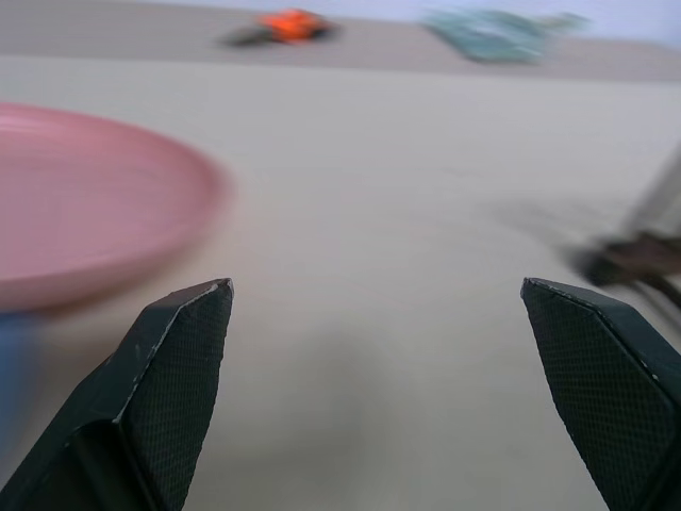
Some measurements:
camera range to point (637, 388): 6.3 cm
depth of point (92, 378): 6.1 cm
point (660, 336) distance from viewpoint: 6.8 cm
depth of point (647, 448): 6.2 cm
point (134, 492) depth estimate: 6.0 cm
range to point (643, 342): 6.7 cm
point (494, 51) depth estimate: 57.1 cm
